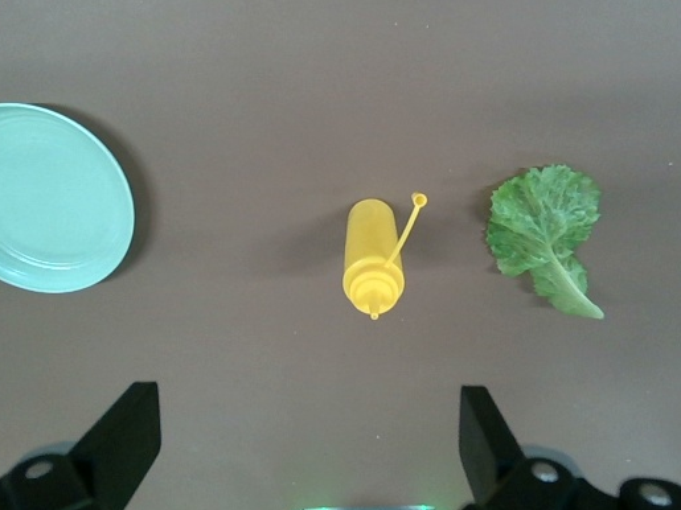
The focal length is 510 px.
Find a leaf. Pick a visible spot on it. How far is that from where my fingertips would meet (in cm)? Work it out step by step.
Where the fingertips would meet: at (314, 397), depth ≈ 16.4 cm
Leaf: at (544, 218), depth ≈ 49.9 cm
Ahead = object depth - fingertip depth = 49.9 - 16.4 = 33.5 cm
Right of the fingertips ≈ 20.2 cm
Down from the fingertips ≈ -5.2 cm
Straight-line distance = sqrt(ahead^2 + right^2 + down^2) = sqrt(33.5^2 + 20.2^2 + (-5.2)^2) = 39.5 cm
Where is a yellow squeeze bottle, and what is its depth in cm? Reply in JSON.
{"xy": [373, 280], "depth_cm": 38.1}
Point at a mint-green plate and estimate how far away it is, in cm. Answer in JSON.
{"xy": [32, 198], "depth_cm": 51.8}
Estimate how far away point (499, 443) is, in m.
0.116
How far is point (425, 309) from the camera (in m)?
0.563
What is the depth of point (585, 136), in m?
0.491
